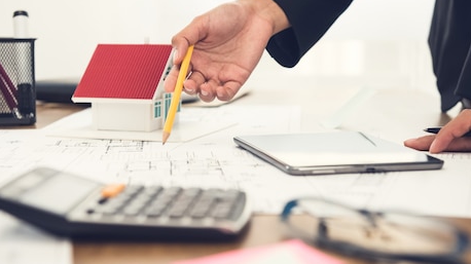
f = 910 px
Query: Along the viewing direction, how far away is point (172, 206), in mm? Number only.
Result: 634
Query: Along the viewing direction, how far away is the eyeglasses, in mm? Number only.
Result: 611
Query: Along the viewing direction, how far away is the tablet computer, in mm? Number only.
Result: 858
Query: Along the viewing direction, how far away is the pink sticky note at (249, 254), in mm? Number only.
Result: 599
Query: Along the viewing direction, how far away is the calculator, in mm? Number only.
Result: 633
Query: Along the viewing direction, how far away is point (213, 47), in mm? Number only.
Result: 1081
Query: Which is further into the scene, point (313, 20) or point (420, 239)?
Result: point (313, 20)
